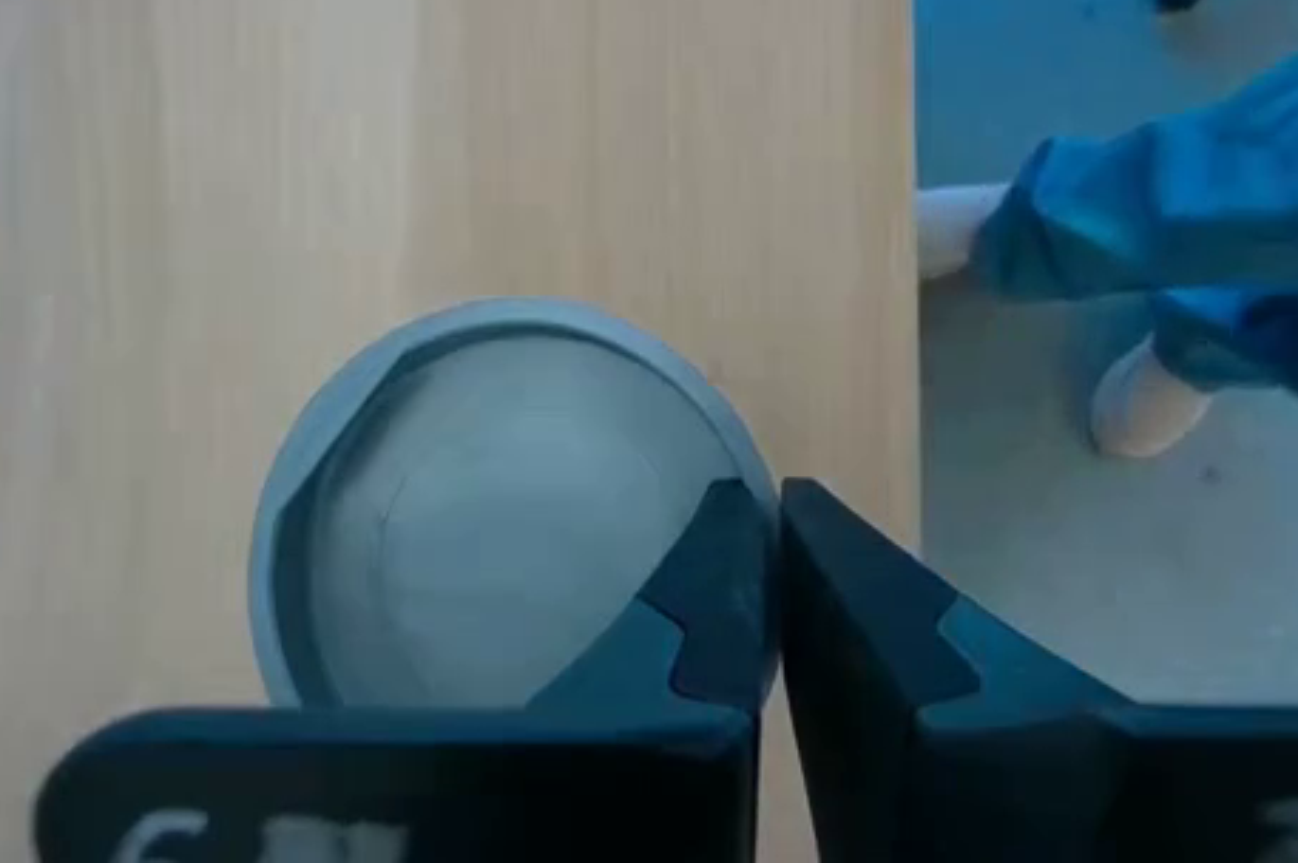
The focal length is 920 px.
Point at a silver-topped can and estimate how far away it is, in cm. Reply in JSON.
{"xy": [498, 509], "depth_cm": 11.6}
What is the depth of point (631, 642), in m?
0.066
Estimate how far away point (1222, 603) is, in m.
1.171
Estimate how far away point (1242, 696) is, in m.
1.166
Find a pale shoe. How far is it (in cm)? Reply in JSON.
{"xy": [1148, 398], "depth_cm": 109.0}
